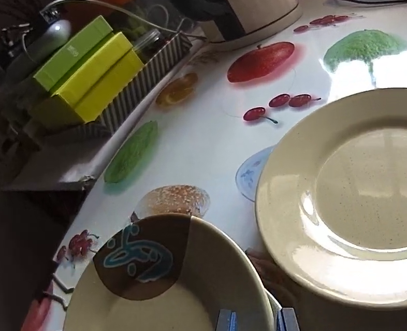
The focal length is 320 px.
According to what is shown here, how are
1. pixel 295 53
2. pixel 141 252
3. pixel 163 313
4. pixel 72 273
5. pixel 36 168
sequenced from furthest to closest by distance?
pixel 36 168 → pixel 295 53 → pixel 72 273 → pixel 141 252 → pixel 163 313

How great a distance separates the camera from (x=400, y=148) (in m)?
0.161

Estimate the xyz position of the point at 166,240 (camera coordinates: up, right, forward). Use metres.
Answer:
(-0.039, -0.020, 0.166)

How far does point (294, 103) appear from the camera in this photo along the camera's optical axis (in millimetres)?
260

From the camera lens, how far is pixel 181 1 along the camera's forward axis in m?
0.323

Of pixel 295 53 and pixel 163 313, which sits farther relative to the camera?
pixel 295 53

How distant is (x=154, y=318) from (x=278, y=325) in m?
0.077

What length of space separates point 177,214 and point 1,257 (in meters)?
1.002

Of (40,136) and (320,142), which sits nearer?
(320,142)

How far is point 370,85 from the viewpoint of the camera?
22.5cm

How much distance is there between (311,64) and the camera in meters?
0.290

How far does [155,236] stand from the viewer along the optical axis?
17.2 centimetres

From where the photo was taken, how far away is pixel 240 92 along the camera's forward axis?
32.0 centimetres

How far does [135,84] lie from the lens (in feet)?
1.550

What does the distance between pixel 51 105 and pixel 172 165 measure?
318 millimetres

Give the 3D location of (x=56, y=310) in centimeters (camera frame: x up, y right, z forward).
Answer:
(-13.1, -15.0, 26.6)

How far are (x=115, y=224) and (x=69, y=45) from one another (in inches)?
13.11

